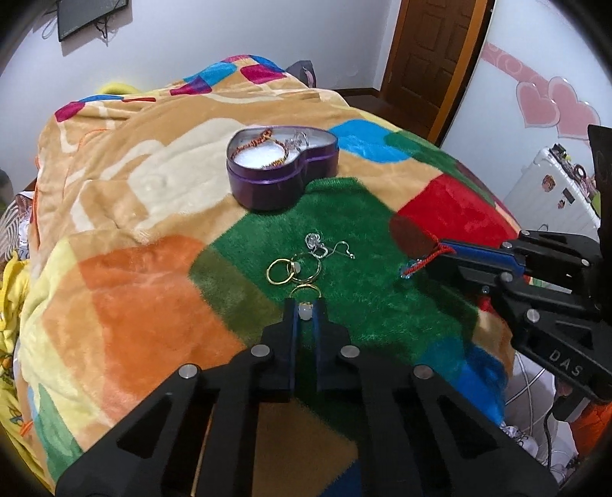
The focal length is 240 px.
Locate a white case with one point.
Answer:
[550,187]

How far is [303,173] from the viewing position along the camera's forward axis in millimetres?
173

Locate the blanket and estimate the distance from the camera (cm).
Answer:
(153, 214), 17.2 cm

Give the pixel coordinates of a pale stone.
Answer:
(306, 312)

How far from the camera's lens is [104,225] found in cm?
15.2

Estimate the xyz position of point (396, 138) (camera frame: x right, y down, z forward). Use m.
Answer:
(0.115, -0.138, 0.264)

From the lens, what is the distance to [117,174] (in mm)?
199

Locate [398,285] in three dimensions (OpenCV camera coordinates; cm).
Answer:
(5.8, 2.5, 14.1)

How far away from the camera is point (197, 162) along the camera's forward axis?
0.219 meters

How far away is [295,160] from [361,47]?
6.532ft

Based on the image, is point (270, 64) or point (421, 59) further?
point (421, 59)

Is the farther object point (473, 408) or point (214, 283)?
point (214, 283)

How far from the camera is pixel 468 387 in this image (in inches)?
3.68

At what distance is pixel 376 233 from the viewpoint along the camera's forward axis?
0.167m

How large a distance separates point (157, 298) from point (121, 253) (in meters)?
0.064

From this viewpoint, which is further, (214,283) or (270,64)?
(270,64)

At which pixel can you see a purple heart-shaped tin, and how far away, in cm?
(281,184), 15.8 cm

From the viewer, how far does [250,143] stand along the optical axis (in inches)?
8.36

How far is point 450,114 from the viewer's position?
848 millimetres

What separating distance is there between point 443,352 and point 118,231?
0.778 ft

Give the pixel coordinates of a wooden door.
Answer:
(432, 57)

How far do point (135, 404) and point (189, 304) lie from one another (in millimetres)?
62
